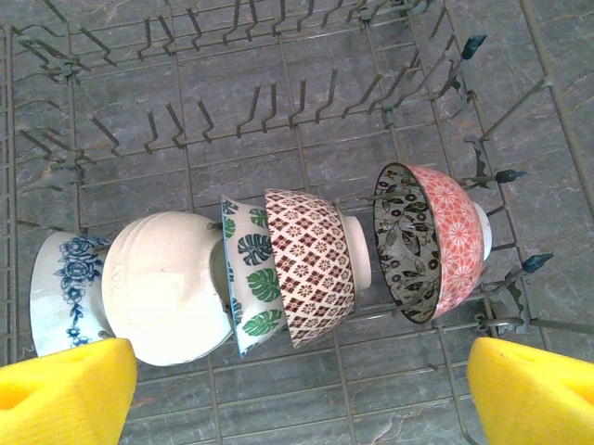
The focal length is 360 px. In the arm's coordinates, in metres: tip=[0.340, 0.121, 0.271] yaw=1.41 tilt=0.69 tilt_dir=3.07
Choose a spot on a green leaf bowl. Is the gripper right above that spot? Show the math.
Green leaf bowl: at (251, 278)
Going straight down, the gripper lands at: (317, 327)
Error right in the image ≈ -0.040 m
Error up in the image ≈ 0.030 m
Image right, in the arm's axes = (cos(yaw), sin(yaw)) = (cos(1.41), sin(1.41)) = (0.160, 0.987)
Image up, in the arm's axes = (-sin(yaw), cos(yaw)) = (-0.987, 0.160)
Move = error right * image right + error up * image up = -0.040 * (0.160, 0.987) + 0.030 * (-0.987, 0.160) = (-0.036, -0.035) m
Target = tip + move = (0.340, 0.121) + (-0.036, -0.035) = (0.304, 0.086) m
Length of the move = sqrt((-0.036)^2 + (-0.035)^2) = 0.050 m
Lined up (within 0.02 m)? 0.050 >= 0.02, so no
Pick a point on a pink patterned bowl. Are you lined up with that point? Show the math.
Pink patterned bowl: at (445, 241)
Going straight down, the gripper lands at: (317, 327)
Error right in the image ≈ 0.076 m
Error up in the image ≈ 0.050 m
Image right, in the arm's axes = (cos(yaw), sin(yaw)) = (cos(1.41), sin(1.41)) = (0.160, 0.987)
Image up, in the arm's axes = (-sin(yaw), cos(yaw)) = (-0.987, 0.160)
Move = error right * image right + error up * image up = 0.076 * (0.160, 0.987) + 0.050 * (-0.987, 0.160) = (-0.037, 0.083) m
Target = tip + move = (0.340, 0.121) + (-0.037, 0.083) = (0.303, 0.204) m
Length of the move = sqrt((-0.037)^2 + 0.083^2) = 0.091 m
Lined up (within 0.02 m)? 0.091 >= 0.02, so no
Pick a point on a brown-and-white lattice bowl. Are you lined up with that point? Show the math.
Brown-and-white lattice bowl: at (316, 264)
Going straight down, the gripper lands at: (317, 327)
Error right in the image ≈ 0.000 m
Error up in the image ≈ 0.037 m
Image right, in the arm's axes = (cos(yaw), sin(yaw)) = (cos(1.41), sin(1.41)) = (0.160, 0.987)
Image up, in the arm's axes = (-sin(yaw), cos(yaw)) = (-0.987, 0.160)
Move = error right * image right + error up * image up = 0.000 * (0.160, 0.987) + 0.037 * (-0.987, 0.160) = (-0.037, 0.006) m
Target = tip + move = (0.340, 0.121) + (-0.037, 0.006) = (0.303, 0.127) m
Length of the move = sqrt((-0.037)^2 + 0.006^2) = 0.037 m
Lined up (within 0.02 m)? 0.037 >= 0.02, so no
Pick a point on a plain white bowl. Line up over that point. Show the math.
Plain white bowl: at (167, 297)
Going straight down, the gripper lands at: (317, 327)
Error right in the image ≈ -0.093 m
Error up in the image ≈ 0.018 m
Image right, in the arm's axes = (cos(yaw), sin(yaw)) = (cos(1.41), sin(1.41)) = (0.160, 0.987)
Image up, in the arm's axes = (-sin(yaw), cos(yaw)) = (-0.987, 0.160)
Move = error right * image right + error up * image up = -0.093 * (0.160, 0.987) + 0.018 * (-0.987, 0.160) = (-0.033, -0.089) m
Target = tip + move = (0.340, 0.121) + (-0.033, -0.089) = (0.307, 0.032) m
Length of the move = sqrt((-0.033)^2 + (-0.089)^2) = 0.095 m
Lined up to begin with (within 0.02 m)? 0.095 >= 0.02, so no
